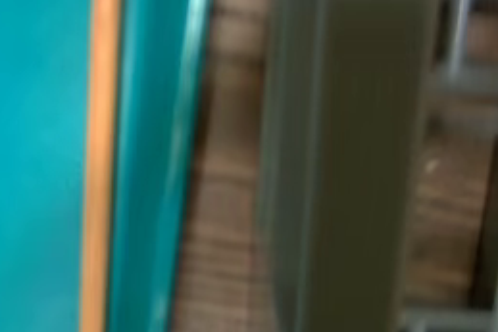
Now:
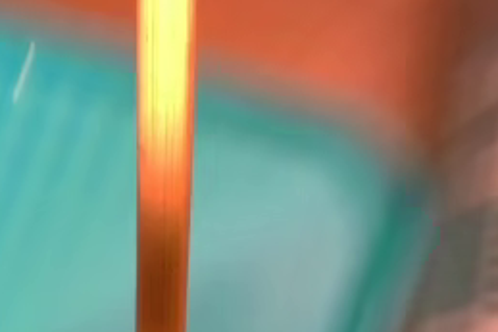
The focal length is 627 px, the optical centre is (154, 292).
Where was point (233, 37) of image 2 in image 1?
out of view
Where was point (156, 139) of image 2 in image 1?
moved
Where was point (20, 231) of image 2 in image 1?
out of view
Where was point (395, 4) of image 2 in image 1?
out of view
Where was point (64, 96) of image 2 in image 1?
out of view
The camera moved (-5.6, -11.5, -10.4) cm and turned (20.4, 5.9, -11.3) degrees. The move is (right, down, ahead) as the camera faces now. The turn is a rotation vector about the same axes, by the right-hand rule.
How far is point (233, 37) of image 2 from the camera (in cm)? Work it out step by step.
Same point in image 1: out of view, so can't triangulate
Depth ≈ 28.3 cm
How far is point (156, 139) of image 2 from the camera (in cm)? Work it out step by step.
Same point in image 1: it moved, so can't triangulate
Depth ≈ 7.4 cm
